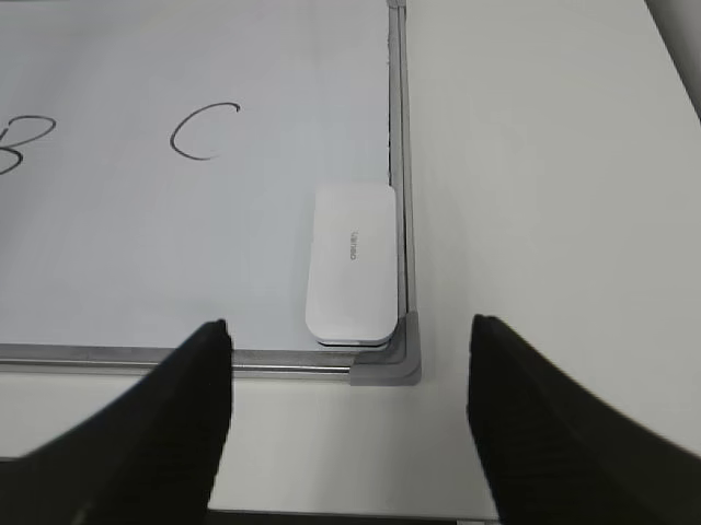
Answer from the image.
Give me the depth of the eraser @ (351, 263).
Around 38.1 cm.
Give me the depth of pixel (94, 198).
Around 45.1 cm.
Give me the depth of pixel (527, 118).
Around 48.9 cm.
Give me the depth of pixel (87, 327).
Around 38.6 cm.
Give me the depth of pixel (635, 46).
Around 53.7 cm.
Give me the depth of pixel (556, 21).
Around 56.2 cm.
Is pixel (405, 487) nearer than 60 cm to the camera or not?
Yes.
Looking at this photo, what's the depth of pixel (308, 465)?
Around 33.8 cm.
